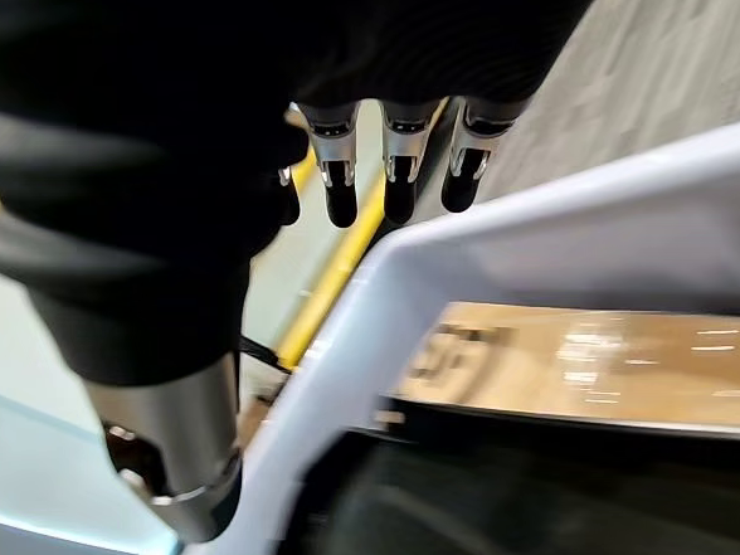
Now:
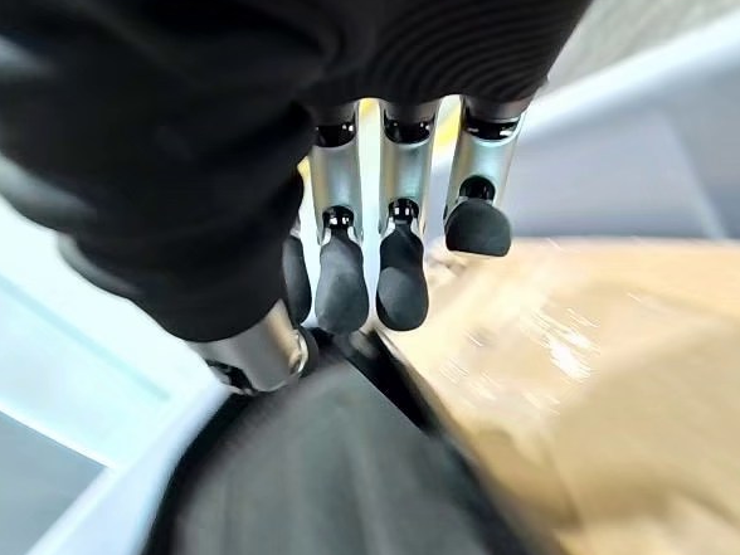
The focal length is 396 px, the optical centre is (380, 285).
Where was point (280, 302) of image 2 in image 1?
on the gripper
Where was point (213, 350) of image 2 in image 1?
on the gripper
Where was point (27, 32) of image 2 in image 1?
on the gripper
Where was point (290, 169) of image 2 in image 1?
on the gripper
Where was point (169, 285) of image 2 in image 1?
on the gripper
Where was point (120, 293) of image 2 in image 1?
on the gripper
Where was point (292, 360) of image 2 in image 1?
on the gripper
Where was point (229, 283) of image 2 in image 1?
on the gripper
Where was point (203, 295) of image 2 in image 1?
on the gripper
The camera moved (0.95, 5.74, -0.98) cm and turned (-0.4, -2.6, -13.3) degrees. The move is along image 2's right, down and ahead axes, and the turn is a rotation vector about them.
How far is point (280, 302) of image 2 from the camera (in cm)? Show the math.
In image 1: it moves with the camera, so can't triangulate
Depth ~ 8.2 cm
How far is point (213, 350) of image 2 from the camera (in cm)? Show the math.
In image 1: it moves with the camera, so can't triangulate
Depth ~ 8.1 cm
